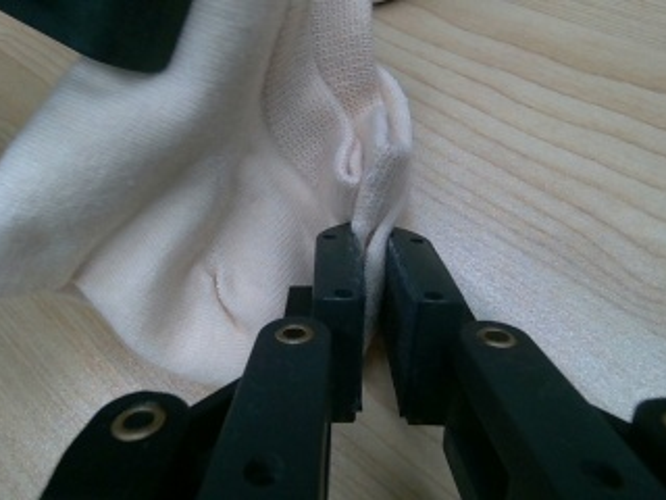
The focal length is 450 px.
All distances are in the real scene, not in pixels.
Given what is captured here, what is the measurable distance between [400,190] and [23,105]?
0.153 m

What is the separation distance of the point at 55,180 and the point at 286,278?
4.7 centimetres

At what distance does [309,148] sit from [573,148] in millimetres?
76

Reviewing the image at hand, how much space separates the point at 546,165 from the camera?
12.4 cm

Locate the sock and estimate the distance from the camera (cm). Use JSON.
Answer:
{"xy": [194, 209], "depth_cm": 9.1}

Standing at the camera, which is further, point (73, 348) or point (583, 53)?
point (583, 53)

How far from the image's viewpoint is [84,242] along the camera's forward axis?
8.1 centimetres

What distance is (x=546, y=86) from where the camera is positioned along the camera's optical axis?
0.137 m

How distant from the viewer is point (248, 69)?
0.076 m

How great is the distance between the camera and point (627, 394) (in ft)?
0.313

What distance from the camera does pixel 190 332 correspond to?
0.095 metres

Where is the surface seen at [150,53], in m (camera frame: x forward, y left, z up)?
(0.066, 0.027, 0.029)

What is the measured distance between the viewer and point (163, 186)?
0.271ft

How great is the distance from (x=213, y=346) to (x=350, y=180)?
4.7 centimetres

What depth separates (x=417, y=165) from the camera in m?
0.130

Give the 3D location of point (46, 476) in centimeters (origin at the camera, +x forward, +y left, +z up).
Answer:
(10.6, 6.8, -5.3)

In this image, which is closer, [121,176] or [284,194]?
[121,176]
